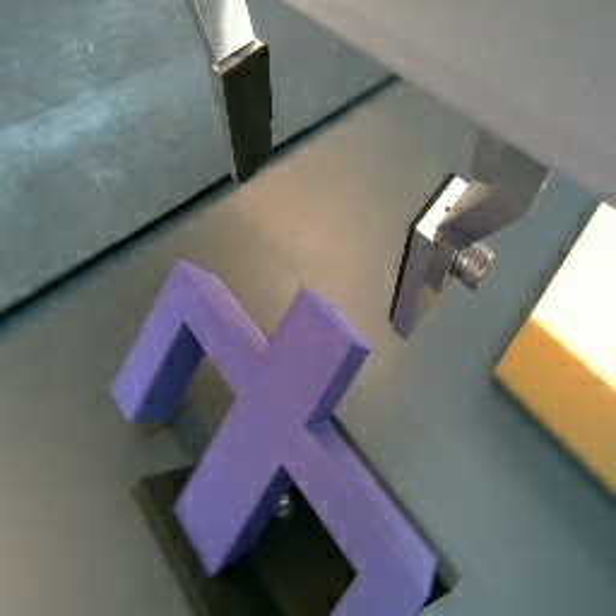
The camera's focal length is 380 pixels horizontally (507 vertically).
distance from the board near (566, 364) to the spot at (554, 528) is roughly 7.1 cm
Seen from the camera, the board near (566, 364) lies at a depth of 21.4 cm.
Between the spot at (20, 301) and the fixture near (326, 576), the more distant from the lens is the spot at (20, 301).
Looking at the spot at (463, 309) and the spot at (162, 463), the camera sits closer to the spot at (162, 463).
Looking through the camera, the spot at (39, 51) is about 25.9 cm away.
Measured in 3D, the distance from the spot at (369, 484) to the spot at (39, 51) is 30.1 cm.
